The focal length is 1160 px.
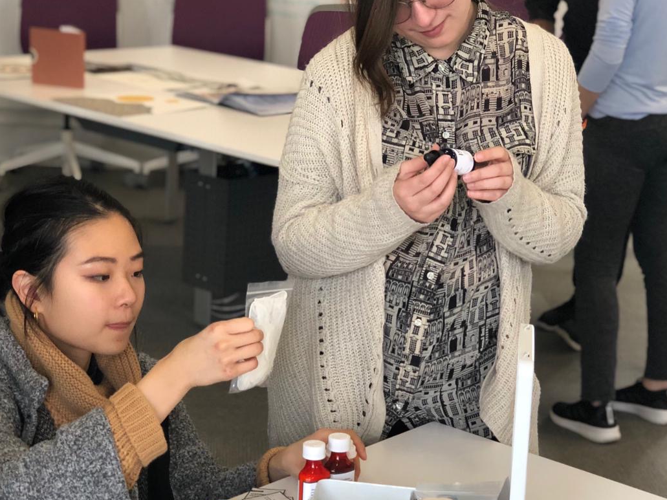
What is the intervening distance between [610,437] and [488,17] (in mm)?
1870

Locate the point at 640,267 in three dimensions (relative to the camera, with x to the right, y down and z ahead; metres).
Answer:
(0.90, 0.05, 3.40)

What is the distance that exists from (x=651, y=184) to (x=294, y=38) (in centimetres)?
340

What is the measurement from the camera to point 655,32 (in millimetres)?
3087

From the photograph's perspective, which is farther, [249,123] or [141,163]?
[141,163]

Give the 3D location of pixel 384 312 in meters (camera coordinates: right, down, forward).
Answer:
(0.08, 0.10, 1.80)

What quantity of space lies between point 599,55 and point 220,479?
186cm

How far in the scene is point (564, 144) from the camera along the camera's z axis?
183cm

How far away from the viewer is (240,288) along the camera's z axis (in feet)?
12.9

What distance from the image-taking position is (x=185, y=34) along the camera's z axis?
600 cm

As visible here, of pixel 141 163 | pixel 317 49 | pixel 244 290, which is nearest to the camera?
pixel 317 49

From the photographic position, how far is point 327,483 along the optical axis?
1413 millimetres

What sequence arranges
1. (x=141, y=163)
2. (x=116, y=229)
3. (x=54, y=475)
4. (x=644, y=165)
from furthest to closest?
(x=141, y=163) → (x=644, y=165) → (x=116, y=229) → (x=54, y=475)

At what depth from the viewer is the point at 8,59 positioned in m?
4.59

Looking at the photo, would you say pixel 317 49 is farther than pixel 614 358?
No

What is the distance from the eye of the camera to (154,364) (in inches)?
70.0

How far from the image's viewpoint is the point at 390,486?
1427mm

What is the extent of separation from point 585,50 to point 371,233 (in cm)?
201

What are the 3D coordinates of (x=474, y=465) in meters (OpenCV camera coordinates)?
(0.20, 0.31, 1.67)

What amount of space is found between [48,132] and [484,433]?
16.1ft

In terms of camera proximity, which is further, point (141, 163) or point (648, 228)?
point (141, 163)

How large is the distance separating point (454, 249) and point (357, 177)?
190 mm

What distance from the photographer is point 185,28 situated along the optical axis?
236 inches
